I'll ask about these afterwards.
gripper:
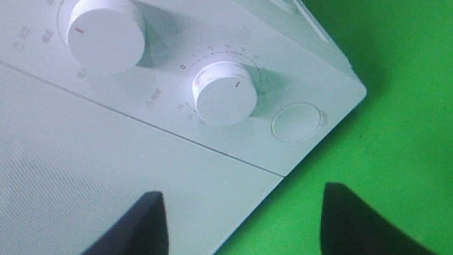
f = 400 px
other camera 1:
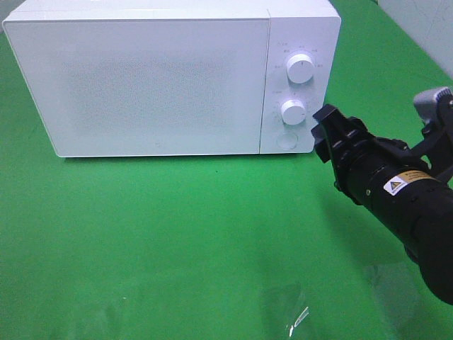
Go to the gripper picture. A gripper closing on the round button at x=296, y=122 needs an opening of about 34 mm.
